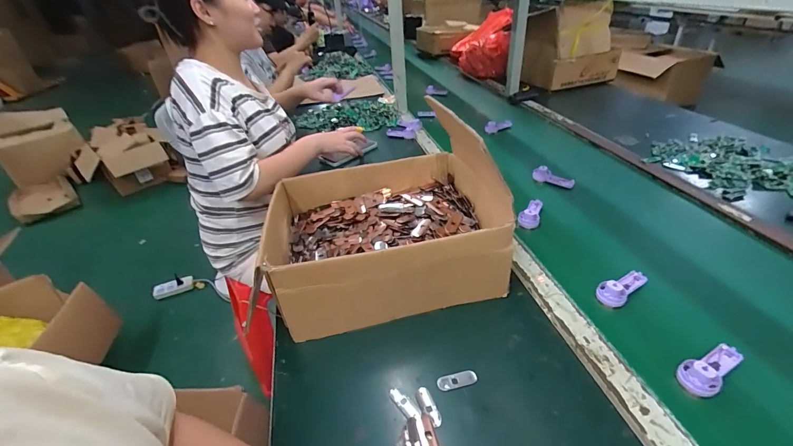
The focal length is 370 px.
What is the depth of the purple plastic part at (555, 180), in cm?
86.3
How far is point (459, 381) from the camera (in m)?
0.472
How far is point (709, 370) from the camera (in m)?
0.441
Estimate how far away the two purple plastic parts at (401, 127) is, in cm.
117.3
